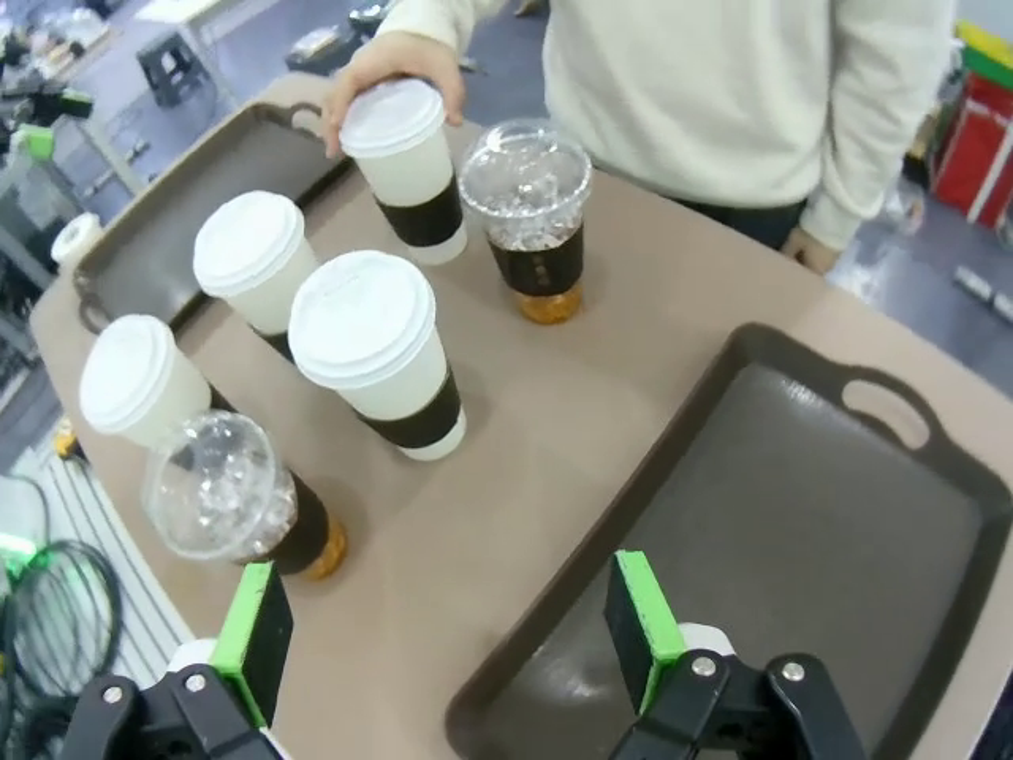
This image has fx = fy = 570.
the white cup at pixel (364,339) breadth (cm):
8
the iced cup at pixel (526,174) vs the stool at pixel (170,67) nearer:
iced cup
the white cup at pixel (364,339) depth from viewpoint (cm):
30
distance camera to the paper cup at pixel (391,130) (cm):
39
